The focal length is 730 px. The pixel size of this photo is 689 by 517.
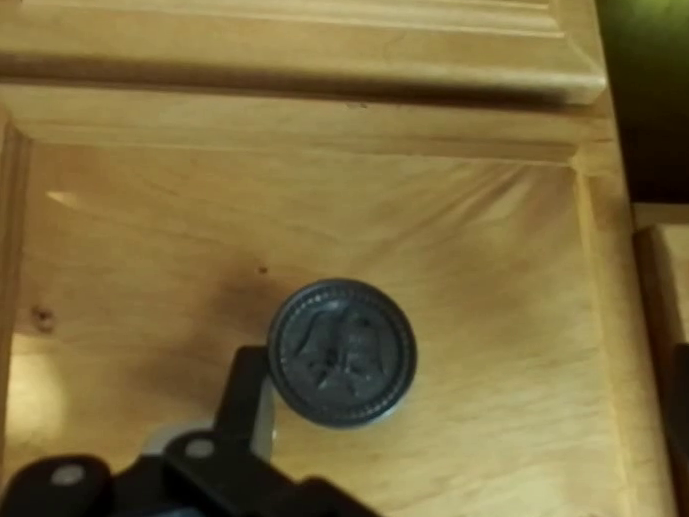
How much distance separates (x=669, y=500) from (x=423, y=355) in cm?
7.0

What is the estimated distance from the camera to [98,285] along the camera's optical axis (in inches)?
6.47

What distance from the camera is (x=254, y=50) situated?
0.197 m

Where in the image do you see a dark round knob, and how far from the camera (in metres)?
(341, 353), 0.149 metres

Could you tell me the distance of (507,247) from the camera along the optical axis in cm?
18.5

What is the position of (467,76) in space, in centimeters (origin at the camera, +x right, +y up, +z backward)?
(3.4, 5.1, -20.7)

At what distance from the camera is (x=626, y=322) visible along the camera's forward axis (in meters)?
0.189

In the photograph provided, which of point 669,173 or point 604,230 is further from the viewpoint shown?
point 669,173

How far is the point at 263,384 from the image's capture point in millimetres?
139

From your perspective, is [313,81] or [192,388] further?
[313,81]

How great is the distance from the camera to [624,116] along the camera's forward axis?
1.113 ft

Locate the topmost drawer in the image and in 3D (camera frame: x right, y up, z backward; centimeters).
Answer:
(454, 232), at (2.7, 0.6, -18.3)

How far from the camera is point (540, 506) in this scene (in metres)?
0.166

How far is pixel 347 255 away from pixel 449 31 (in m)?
0.075

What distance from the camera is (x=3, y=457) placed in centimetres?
15.0

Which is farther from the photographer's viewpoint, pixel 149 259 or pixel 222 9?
pixel 222 9

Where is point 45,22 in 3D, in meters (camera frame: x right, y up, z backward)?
(-0.077, 0.060, -0.189)

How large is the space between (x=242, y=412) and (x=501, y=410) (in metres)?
0.071

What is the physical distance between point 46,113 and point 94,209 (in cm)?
3.0
